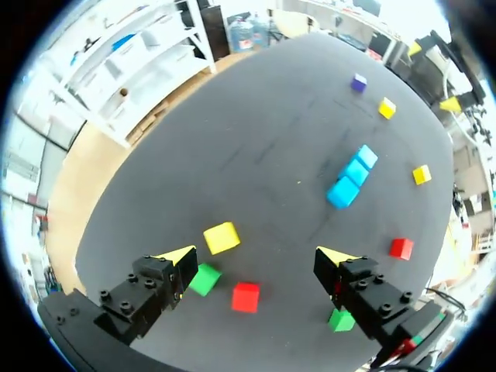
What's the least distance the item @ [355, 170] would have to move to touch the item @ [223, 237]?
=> 15.7 centimetres
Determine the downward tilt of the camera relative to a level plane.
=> 74°
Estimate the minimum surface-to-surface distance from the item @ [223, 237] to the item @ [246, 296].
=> 4.7 centimetres
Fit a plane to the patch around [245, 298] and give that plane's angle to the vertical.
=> 86°
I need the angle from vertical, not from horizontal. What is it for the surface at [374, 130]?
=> 90°
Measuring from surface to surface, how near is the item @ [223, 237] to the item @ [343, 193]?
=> 13.1 centimetres
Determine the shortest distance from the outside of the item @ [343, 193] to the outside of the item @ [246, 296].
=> 14.8 centimetres
